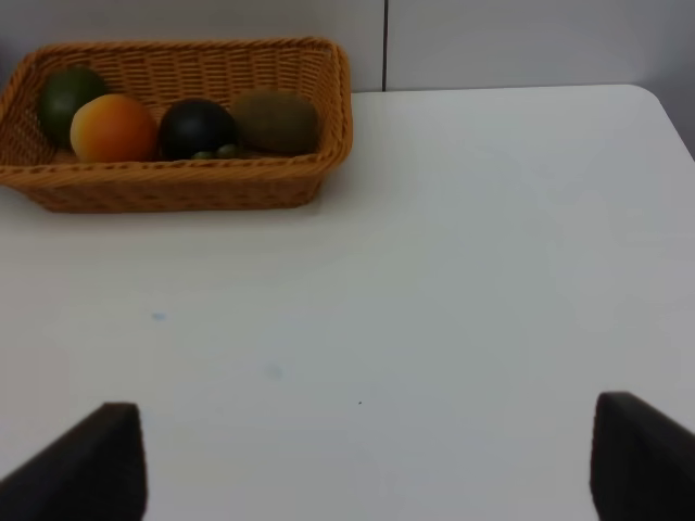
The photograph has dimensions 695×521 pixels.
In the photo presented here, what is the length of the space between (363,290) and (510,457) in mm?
161

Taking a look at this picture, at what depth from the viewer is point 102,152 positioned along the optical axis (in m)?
0.521

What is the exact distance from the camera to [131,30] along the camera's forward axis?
613 millimetres

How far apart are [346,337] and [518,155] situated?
257 millimetres

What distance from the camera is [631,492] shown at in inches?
4.46

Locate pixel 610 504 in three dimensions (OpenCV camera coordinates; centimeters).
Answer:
(4.8, 4.4, 12.1)

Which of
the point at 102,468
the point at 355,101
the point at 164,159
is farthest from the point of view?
the point at 355,101

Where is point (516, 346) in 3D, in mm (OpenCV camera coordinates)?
(116, 56, 451)

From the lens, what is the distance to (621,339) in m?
0.454

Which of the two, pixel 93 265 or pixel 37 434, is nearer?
pixel 37 434

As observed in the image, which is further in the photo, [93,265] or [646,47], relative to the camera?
[646,47]

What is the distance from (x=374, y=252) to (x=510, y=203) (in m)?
0.129

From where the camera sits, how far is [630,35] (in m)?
0.631

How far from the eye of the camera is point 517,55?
646 millimetres

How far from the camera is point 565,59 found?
0.650 metres

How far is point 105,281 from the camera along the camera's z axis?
19.86 inches

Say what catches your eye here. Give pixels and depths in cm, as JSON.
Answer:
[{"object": "light basket", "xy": [174, 187], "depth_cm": 51.1}]

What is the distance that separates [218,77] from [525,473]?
17.42 inches
